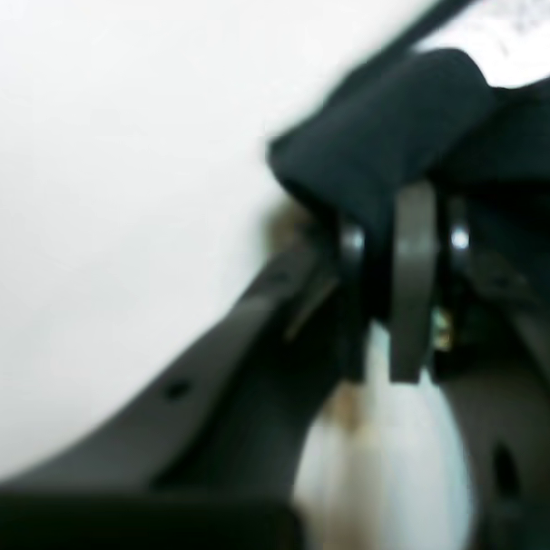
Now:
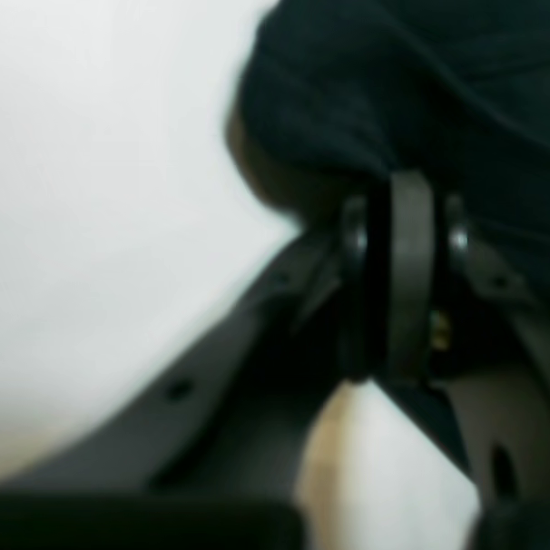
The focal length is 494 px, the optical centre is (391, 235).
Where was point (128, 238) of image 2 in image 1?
[116, 361]
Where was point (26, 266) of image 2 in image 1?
[39, 406]
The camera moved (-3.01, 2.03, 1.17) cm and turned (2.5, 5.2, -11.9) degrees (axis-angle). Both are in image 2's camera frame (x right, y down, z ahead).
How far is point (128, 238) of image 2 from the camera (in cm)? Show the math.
Same point in image 1: (116, 361)
Lens distortion: small
Corrected for the turn = (116, 361) rotated by (-2.5, -5.2, 11.9) degrees = (27, 324)
Parallax in x = 27 - 128 = -101 px
Pixels from centre = 27 - 391 = -364 px
Depth = (focal length * move right - pixels from centre * move ahead) / parallax = (494 * (-3.01) - (-364) * 1.17) / (-101) = (-1486.94 - (-425.88)) / (-101) = -1061.06 / (-101) = 10.5 cm
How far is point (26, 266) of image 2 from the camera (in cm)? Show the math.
Same point in image 1: (39, 406)
Lens distortion: small
Corrected for the turn = (39, 406) rotated by (-2.5, -5.2, 11.9) degrees = (-73, 356)
Parallax in x = -73 - 26 = -99 px
Pixels from centre = -73 - 391 = -464 px
Depth = (focal length * move right - pixels from centre * move ahead) / parallax = (494 * (-3.01) - (-464) * 1.17) / (-99) = (-1486.94 - (-542.88)) / (-99) = -944.06 / (-99) = 9.5 cm
